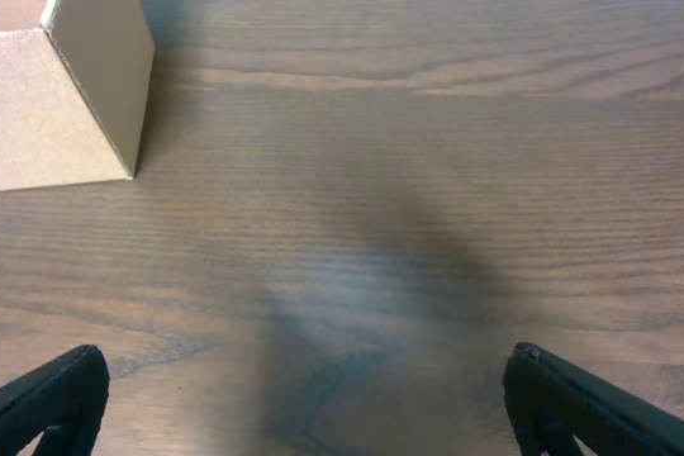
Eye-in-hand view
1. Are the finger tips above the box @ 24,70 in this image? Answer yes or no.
No.
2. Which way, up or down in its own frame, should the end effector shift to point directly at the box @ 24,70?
Up.
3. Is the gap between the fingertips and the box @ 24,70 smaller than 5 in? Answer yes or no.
No.
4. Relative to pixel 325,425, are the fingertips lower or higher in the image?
Higher.
